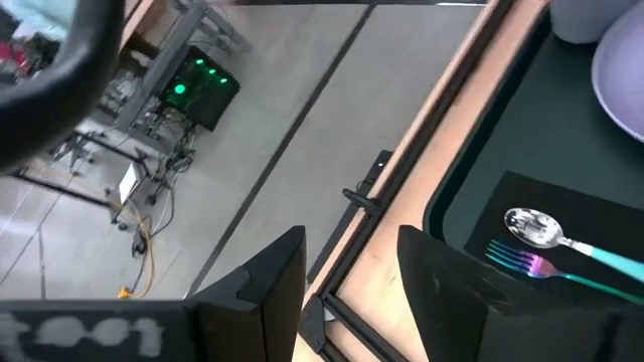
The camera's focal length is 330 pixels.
nearer the camera? the spot at pixel column 570, row 234 or the spot at pixel column 275, row 173
=> the spot at pixel column 570, row 234
Looking at this photo, would you say the spot at pixel column 218, row 207 is nearer to the camera than the spot at pixel column 114, row 171? Answer yes or no.
=> yes
Could you estimate how far the spot at pixel column 296, row 120 is from the camera?
=> 2.10 meters
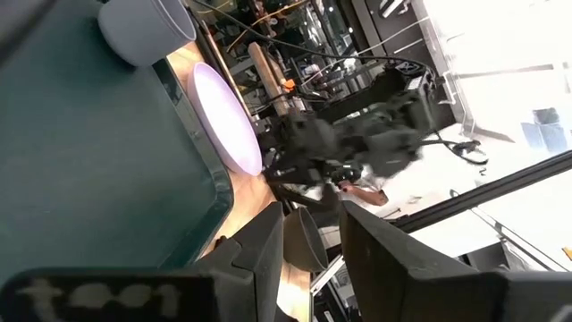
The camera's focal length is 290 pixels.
nearer the camera? the spot at pixel column 377, row 222 or the spot at pixel column 545, row 80
=> the spot at pixel column 377, row 222
Looking at this photo, would you say the spot at pixel column 431, row 131 is nearer to the camera than the spot at pixel column 385, row 242? Answer yes or no.
=> no
Could you estimate how far the spot at pixel column 481, row 88 is from the camera?
=> 3.84 meters
